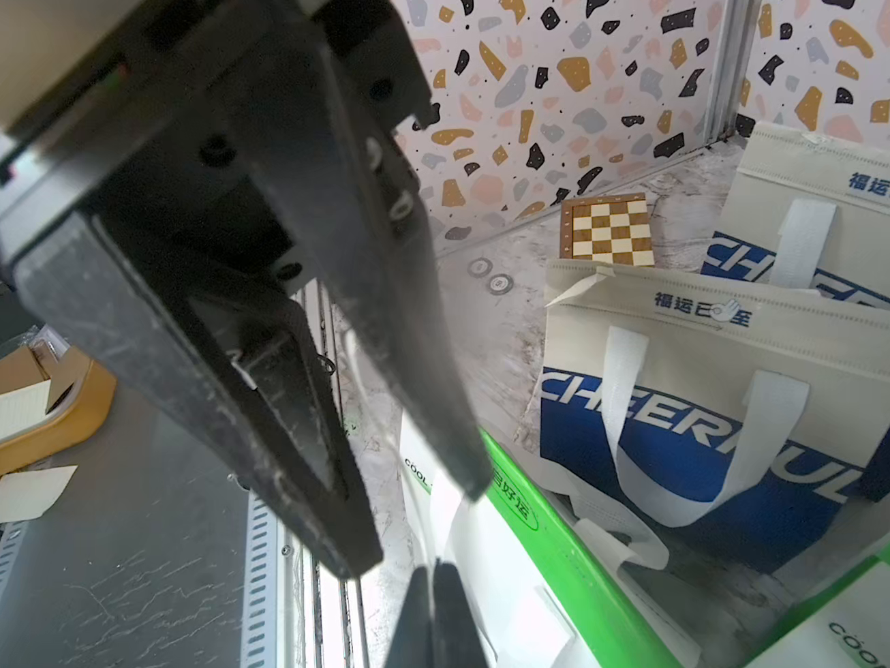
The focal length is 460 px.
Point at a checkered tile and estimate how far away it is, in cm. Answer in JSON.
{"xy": [608, 229], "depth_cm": 65.2}
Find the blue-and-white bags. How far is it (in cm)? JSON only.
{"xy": [732, 419], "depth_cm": 29.4}
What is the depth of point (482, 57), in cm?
65.3
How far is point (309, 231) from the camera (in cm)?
7.5
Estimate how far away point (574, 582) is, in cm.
19.4
